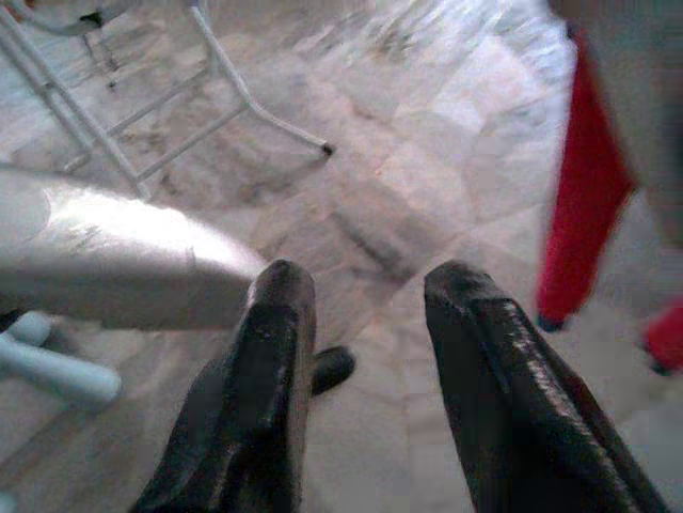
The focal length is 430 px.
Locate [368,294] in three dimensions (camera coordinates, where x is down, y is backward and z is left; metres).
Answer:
(0.077, -0.783, -0.052)

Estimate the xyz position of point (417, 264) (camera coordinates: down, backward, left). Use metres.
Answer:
(0.023, -0.795, -0.144)

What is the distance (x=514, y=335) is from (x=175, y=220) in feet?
0.849

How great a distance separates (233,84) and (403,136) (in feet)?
1.313

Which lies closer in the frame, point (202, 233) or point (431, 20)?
point (202, 233)

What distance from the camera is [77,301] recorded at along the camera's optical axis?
254 millimetres

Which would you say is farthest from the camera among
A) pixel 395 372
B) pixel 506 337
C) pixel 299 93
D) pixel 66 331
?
pixel 299 93

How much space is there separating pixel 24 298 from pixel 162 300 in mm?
73

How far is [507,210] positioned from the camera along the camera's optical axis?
32.32 inches

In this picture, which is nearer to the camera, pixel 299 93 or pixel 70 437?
pixel 70 437

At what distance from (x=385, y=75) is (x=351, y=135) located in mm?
220

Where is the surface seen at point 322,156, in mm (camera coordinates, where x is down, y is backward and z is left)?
(-215, -970, 39)

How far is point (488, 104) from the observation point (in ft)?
3.173

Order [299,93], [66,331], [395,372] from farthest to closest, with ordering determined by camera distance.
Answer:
[299,93] > [66,331] > [395,372]

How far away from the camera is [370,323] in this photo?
0.754 meters

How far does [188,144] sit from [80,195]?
0.820 meters

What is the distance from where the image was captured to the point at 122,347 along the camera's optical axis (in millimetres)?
849

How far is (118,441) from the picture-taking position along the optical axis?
2.603ft

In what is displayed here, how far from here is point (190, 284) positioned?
0.282 m

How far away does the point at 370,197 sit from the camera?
0.889m

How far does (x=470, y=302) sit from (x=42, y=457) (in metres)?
1.016

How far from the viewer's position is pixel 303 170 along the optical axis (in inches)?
37.66

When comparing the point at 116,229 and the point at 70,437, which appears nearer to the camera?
the point at 116,229
